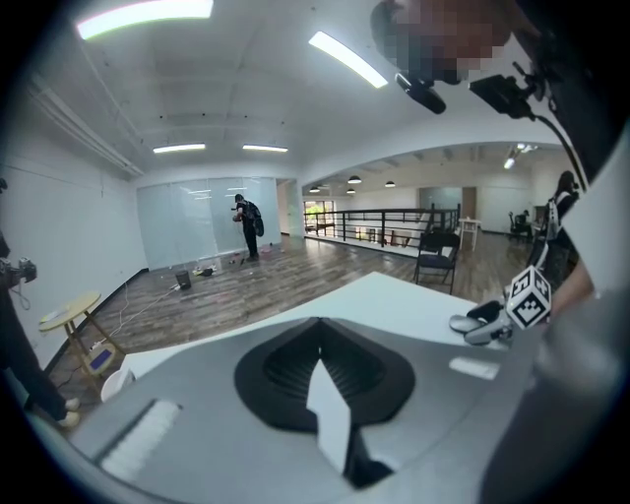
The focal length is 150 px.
Estimate the camera's range to the point at 189,222. [m] Just the number.
Answer:
3.21
Assess if the point at 259,253 is at a larger distance from the camera than the point at 293,186. Yes or no?
Answer:
no
Out of the point at 293,300 and the point at 302,200, which is closer in?
Answer:
point at 293,300
the point at 299,163 or the point at 245,262 nearer to camera
Answer:
point at 245,262
Taking depth into account, what's the distance between the point at 293,300 and the point at 245,262? [m] Just the number.
Answer:
1.98
Please compute the straight-line distance between the point at 302,200 and the point at 299,163. [m] Just the number.
Answer:
1.30
Could you work out the distance between the point at 293,186 and the point at 189,222? [m] Just the number.
Answer:
3.50
